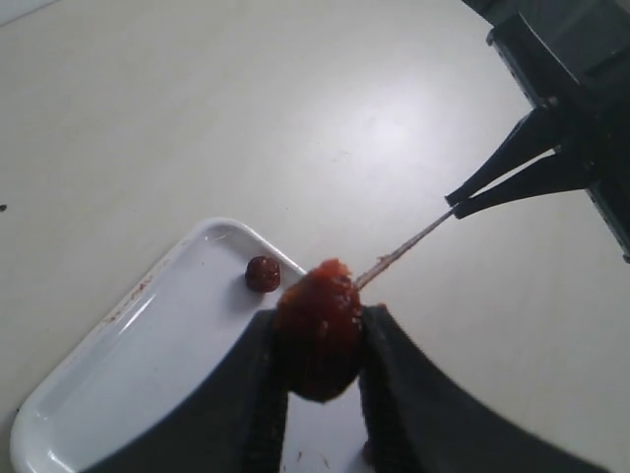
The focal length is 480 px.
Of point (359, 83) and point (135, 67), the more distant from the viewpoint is point (359, 83).
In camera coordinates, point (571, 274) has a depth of 53.1 centimeters.
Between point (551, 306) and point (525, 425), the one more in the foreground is point (525, 425).
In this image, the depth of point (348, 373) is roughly 10.5 centimeters.
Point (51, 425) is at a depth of 24.8 centimeters.
